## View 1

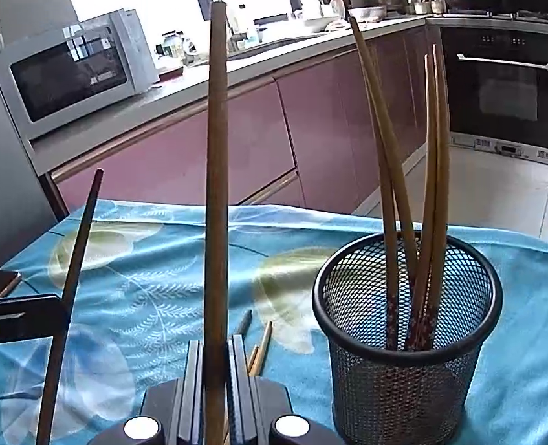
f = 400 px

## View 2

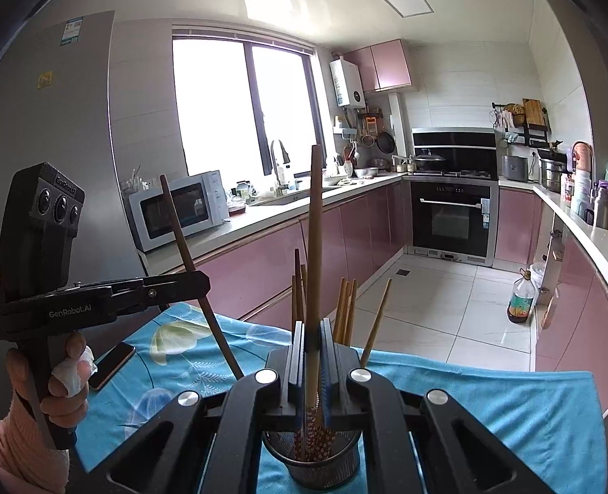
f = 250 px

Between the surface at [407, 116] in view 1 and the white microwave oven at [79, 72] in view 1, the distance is 62.8 in.
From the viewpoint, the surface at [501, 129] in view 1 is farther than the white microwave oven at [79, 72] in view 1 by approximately 44.3 in.
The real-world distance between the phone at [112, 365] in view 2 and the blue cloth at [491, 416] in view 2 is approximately 26.9 in.
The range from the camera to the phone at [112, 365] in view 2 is 14.8 in.
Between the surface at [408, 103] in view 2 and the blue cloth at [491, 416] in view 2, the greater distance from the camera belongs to the surface at [408, 103] in view 2.
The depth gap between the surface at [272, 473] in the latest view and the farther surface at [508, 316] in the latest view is 38.8 in.
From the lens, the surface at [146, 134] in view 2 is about 42.2 in away.
